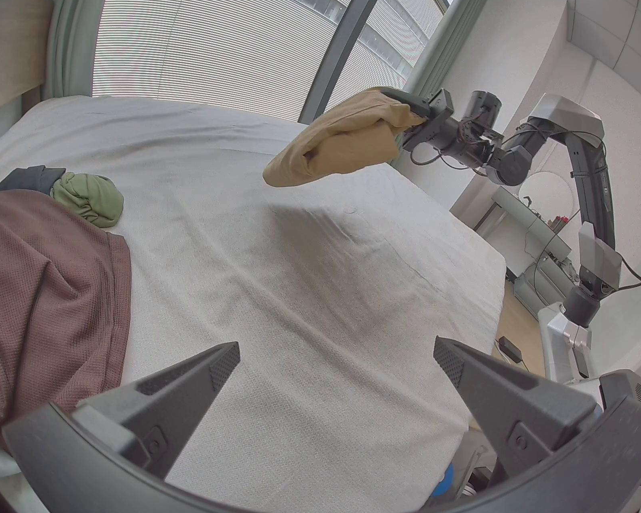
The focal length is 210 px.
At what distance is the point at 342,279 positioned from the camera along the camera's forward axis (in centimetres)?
33.9

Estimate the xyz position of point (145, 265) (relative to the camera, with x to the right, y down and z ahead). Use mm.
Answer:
(-219, 15, 216)

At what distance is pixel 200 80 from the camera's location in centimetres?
79.8

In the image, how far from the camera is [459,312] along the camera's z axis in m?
0.40

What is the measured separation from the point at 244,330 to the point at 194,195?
0.26m

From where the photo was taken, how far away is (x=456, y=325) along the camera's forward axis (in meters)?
0.36

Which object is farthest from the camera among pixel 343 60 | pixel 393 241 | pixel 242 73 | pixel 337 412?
pixel 343 60

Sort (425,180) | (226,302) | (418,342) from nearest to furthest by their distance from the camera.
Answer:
(226,302) < (418,342) < (425,180)

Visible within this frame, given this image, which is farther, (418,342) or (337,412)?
(418,342)

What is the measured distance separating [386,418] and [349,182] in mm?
649

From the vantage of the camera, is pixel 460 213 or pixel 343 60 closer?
pixel 343 60

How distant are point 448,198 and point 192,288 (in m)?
2.17

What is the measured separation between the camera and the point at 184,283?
227 millimetres

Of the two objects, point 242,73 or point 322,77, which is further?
point 322,77

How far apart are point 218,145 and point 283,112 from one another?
1.02 metres

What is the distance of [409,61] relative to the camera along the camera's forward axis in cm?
123.6

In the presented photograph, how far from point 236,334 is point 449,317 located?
0.39 meters

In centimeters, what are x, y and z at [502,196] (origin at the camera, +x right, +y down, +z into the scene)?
(191.5, -60.7, 166.1)

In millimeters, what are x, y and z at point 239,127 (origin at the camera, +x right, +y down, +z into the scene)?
(-322, -490, 685)

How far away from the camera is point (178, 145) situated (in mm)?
419

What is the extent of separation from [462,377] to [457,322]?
0.39 metres

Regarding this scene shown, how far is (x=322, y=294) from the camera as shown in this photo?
30.2cm

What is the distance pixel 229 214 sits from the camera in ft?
1.11
